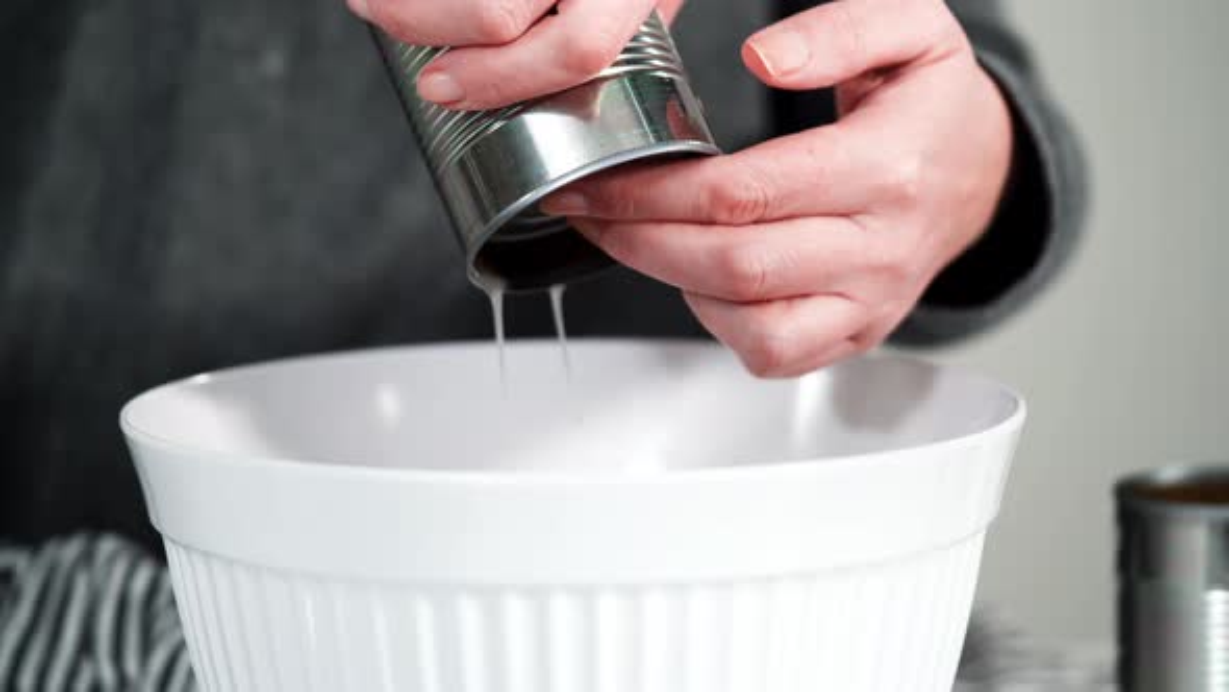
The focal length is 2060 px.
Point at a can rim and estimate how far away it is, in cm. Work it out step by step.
Location: (573, 178)
Opposite edges: (465, 249), (711, 142)
Size in the image = √((711 - 465)² + (249 - 142)²) = 268 px
Real size ≈ 7.6 cm
Distance = focal length × real size / size in the image = 2060 × 7.6 / 268 = 58.4 cm
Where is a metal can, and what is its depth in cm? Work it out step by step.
Location: (548, 155)
Opposite edges: (444, 201), (690, 88)
Size in the image = √((690 - 444)² + (201 - 88)²) = 271 px
Real size ≈ 7.6 cm
Distance = focal length × real size / size in the image = 2060 × 7.6 / 271 = 57.8 cm
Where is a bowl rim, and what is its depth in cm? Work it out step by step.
Location: (538, 476)
Opposite edges: (119, 426), (1019, 426)
Size in the image = 1019 - 119 = 900 px
Real size ≈ 23.1 cm
Distance = focal length × real size / size in the image = 2060 × 23.1 / 900 = 52.9 cm
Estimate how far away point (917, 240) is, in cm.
68.7
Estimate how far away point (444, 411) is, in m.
0.755
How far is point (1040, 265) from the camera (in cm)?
82.1
